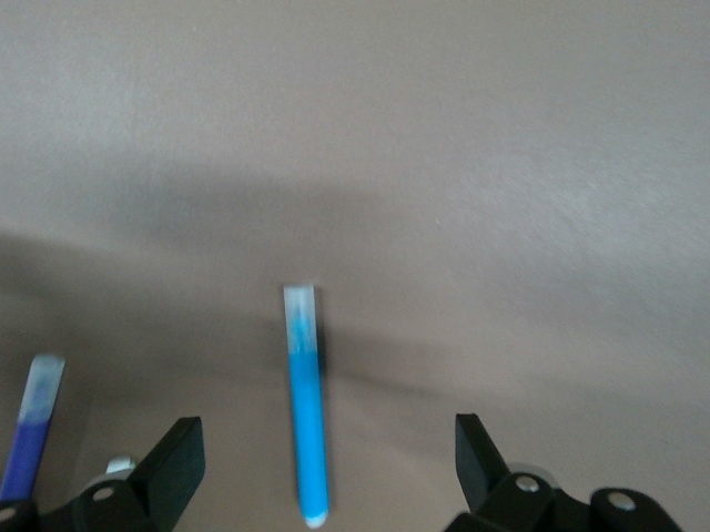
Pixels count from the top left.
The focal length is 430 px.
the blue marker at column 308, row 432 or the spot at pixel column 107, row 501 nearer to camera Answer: The spot at pixel column 107, row 501
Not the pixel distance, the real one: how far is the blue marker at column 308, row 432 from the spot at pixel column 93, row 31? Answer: 9.1 inches
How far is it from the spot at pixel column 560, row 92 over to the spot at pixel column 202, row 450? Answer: 8.5 inches
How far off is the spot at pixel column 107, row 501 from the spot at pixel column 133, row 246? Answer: 6.1 inches
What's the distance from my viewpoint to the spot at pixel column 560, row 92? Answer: 7.8 inches
